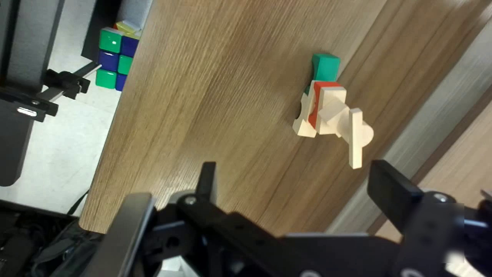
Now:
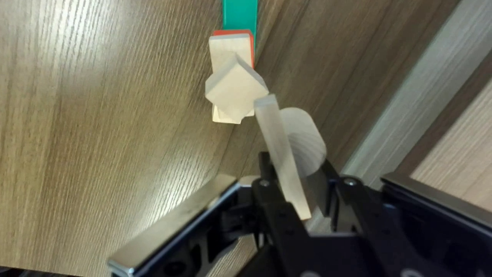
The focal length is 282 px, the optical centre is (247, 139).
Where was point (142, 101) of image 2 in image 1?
[248, 119]
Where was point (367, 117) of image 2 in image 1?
[391, 136]
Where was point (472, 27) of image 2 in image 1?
[462, 82]
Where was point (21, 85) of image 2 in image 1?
[176, 106]
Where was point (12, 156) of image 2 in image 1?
[154, 153]
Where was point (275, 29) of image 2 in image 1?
[341, 77]
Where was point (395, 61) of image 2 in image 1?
[412, 100]
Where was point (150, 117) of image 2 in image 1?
[251, 130]
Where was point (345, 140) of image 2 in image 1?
[375, 152]
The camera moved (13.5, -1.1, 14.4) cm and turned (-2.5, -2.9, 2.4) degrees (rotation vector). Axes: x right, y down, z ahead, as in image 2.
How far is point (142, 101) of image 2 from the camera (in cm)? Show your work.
Same point in image 1: (248, 119)
Lens distortion: small
With the camera's turn undone = (248, 119) rotated by (2.5, 2.9, -2.4) degrees = (261, 106)
Disparity in x = 261 − 142 = 119 px
Pixels from centre = 261 − 247 = 14 px
Depth = (focal length × move right − pixels from centre × move ahead) / disparity = (282 × 13.5 − 14 × 14.4) / 119 = (3807 − 201.6) / 119 = 3605.4 / 119 = 30.3 cm
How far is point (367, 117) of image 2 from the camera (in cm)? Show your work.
Same point in image 1: (391, 136)
Lens distortion: small
With the camera's turn undone = (391, 136) rotated by (2.5, 2.9, -2.4) degrees = (409, 117)
Disparity in x = 409 − 367 = 42 px
Pixels from centre = 409 − 247 = 162 px
Depth = (focal length × move right − pixels from centre × move ahead) / disparity = (282 × 13.5 − 162 × 14.4) / 42 = (3807 − 2332.8) / 42 = 1474.2 / 42 = 35.1 cm
